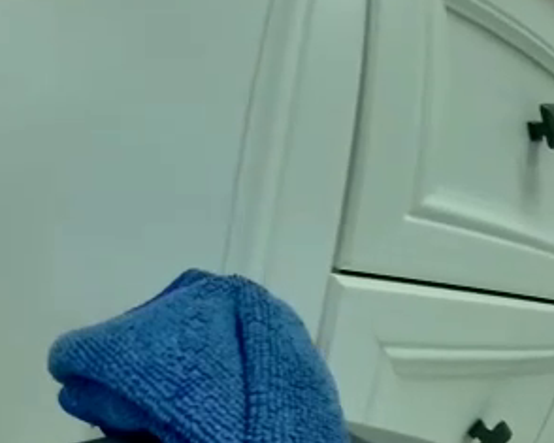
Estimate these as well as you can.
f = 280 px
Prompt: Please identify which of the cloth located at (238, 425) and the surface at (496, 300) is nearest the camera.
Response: cloth located at (238, 425)

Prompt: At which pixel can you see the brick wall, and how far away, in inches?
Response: not found

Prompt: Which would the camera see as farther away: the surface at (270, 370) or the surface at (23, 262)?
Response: surface at (23, 262)

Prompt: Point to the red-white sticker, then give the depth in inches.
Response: red-white sticker not visible

